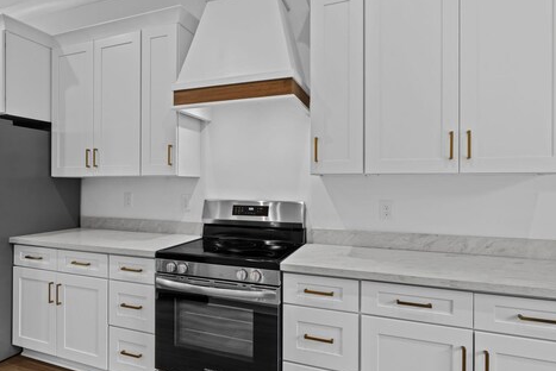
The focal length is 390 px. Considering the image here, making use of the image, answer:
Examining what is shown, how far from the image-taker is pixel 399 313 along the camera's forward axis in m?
1.81

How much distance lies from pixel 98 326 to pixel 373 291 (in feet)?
5.77

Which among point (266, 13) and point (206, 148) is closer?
point (266, 13)

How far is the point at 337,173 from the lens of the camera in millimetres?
2183

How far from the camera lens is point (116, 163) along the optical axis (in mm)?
2776

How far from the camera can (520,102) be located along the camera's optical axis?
1.90 meters

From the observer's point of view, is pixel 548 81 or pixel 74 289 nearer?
pixel 548 81

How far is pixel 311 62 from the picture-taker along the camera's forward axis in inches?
87.3

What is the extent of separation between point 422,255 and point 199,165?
1620mm

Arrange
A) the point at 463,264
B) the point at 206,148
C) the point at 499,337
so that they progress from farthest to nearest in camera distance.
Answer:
the point at 206,148 → the point at 463,264 → the point at 499,337

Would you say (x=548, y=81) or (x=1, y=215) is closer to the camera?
(x=548, y=81)

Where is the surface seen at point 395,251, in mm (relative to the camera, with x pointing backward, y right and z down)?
(-2344, 689, 389)

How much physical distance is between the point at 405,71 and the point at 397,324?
1.26 meters

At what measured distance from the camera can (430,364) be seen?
1777 mm

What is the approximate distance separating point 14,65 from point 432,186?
118 inches

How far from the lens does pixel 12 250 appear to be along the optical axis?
2.70 metres

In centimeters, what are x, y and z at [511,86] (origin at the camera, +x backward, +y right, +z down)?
(-191, 109, -47)

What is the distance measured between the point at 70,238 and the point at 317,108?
6.43 ft

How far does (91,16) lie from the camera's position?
10.9 feet

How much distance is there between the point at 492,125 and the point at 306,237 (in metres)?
1.24

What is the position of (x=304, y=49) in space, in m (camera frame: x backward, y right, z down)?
(-2.62, 0.17, -0.92)

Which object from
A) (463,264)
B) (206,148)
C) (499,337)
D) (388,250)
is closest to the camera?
(499,337)

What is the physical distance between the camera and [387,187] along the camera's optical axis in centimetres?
245
